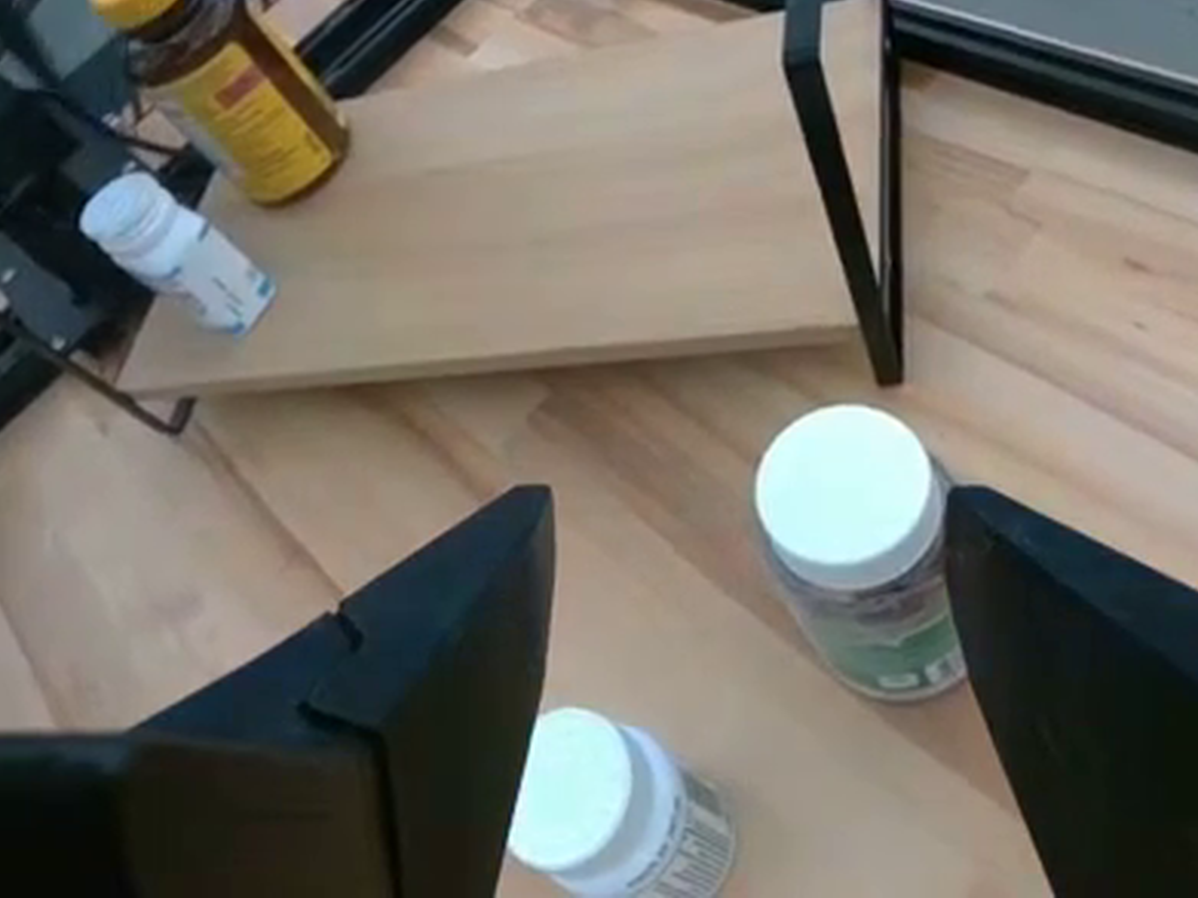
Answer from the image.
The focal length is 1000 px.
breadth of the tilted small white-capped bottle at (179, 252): 4.2 centimetres.
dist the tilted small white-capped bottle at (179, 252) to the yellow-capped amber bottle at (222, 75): 9.3 centimetres.
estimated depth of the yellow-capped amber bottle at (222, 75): 49.2 centimetres.
